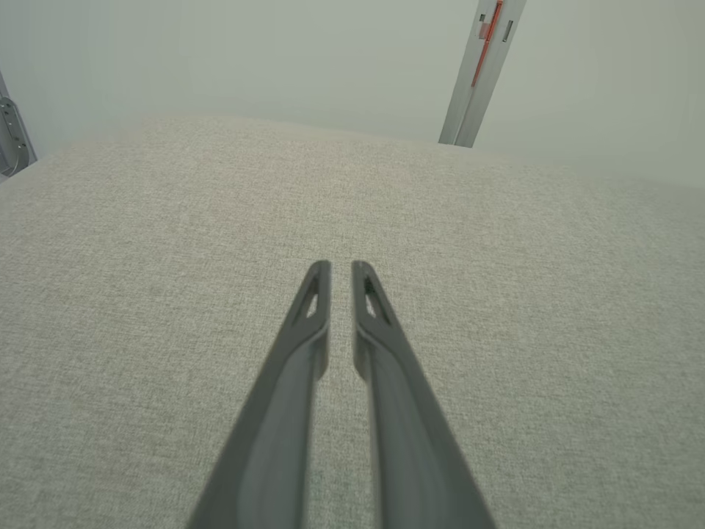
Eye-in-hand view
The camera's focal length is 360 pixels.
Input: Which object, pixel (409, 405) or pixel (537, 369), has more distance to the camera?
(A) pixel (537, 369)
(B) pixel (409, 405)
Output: (A) pixel (537, 369)
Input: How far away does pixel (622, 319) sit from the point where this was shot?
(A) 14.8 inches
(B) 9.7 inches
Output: (B) 9.7 inches
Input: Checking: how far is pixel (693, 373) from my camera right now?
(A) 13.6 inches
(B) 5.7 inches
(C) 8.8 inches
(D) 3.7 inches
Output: (C) 8.8 inches
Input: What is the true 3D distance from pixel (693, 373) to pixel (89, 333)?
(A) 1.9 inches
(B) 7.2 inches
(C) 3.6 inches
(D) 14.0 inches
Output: (D) 14.0 inches
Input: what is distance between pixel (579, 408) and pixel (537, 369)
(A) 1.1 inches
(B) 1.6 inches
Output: (A) 1.1 inches
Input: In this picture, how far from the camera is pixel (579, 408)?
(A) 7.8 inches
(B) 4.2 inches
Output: (A) 7.8 inches
